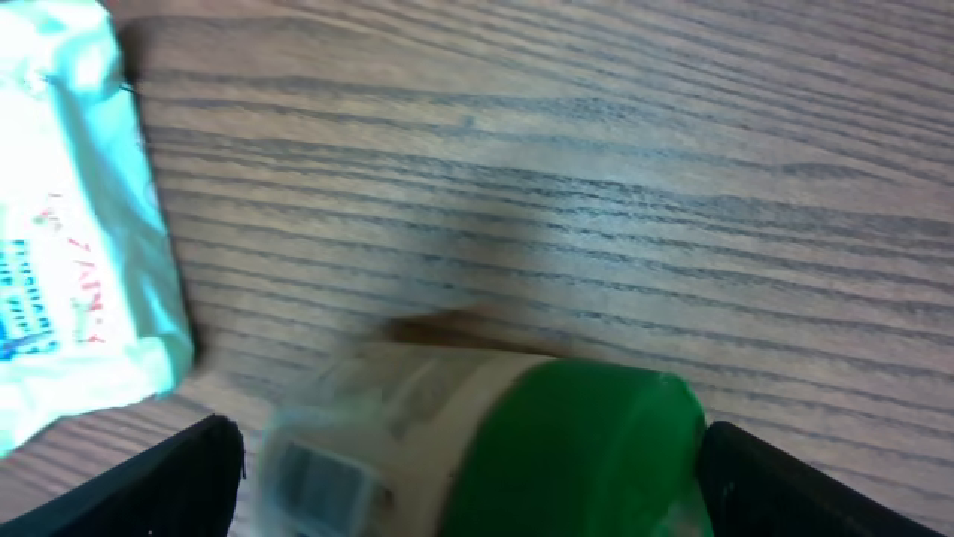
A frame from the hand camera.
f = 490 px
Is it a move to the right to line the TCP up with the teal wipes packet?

no

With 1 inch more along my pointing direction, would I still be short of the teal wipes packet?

yes

